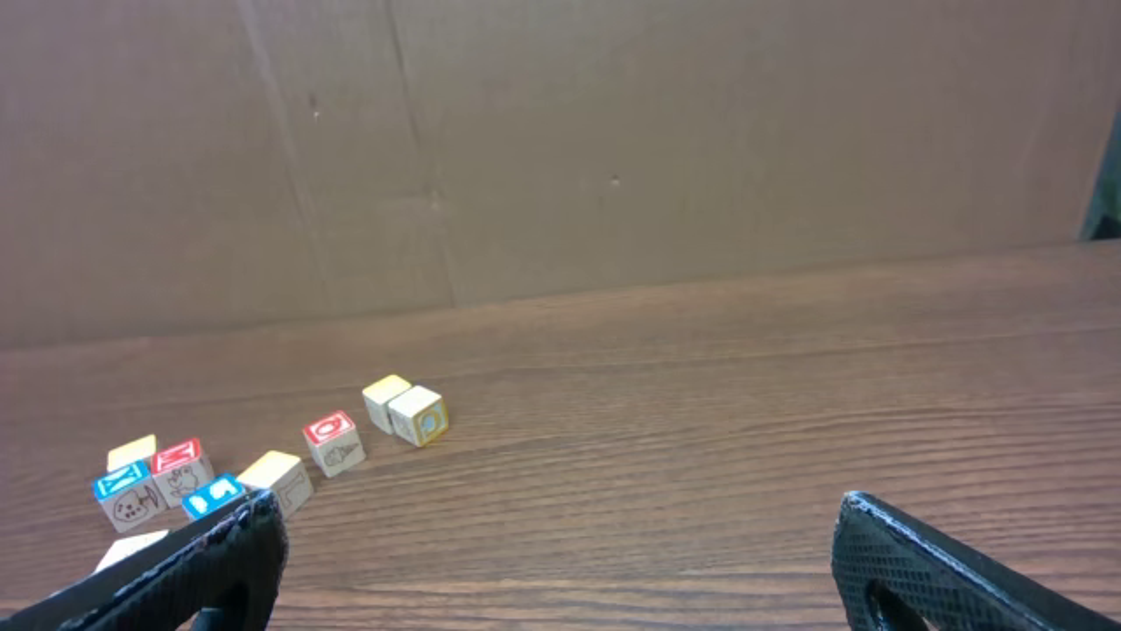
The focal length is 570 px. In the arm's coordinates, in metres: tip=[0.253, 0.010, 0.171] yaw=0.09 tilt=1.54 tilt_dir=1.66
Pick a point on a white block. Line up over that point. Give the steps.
White block: at (277, 474)
Going straight down, the gripper lands: below the image
Offset right in the image ≈ -0.205 m
Offset up in the image ≈ 0.212 m
Image right, in the arm's axes = (cos(yaw), sin(yaw)) = (cos(0.09), sin(0.09)) = (0.996, 0.090)
Image up, in the arm's axes = (-sin(yaw), cos(yaw)) = (-0.090, 0.996)
Move = offset right * image right + offset up * image up = -0.205 * (0.996, 0.090) + 0.212 * (-0.090, 0.996) = (-0.223, 0.193) m
Target = tip + move = (0.253, 0.010) + (-0.223, 0.193) = (0.030, 0.203) m
Distance to move = sqrt((-0.223)^2 + 0.193^2) = 0.295 m
Lined up to begin with (within 0.02 m)? 0.295 >= 0.02, so no
